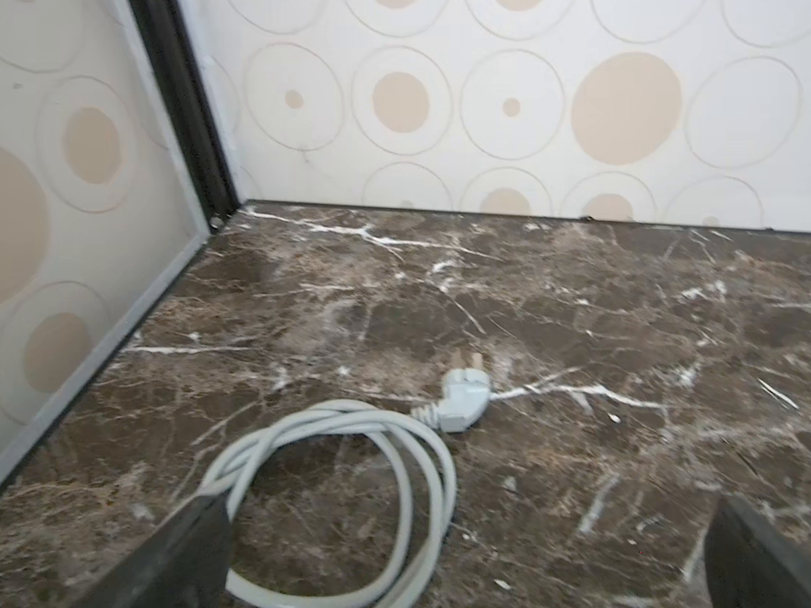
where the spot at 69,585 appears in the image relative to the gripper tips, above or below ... below
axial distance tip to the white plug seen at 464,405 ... 16.6 centimetres
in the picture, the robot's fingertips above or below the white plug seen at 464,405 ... below
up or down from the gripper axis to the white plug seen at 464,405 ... down
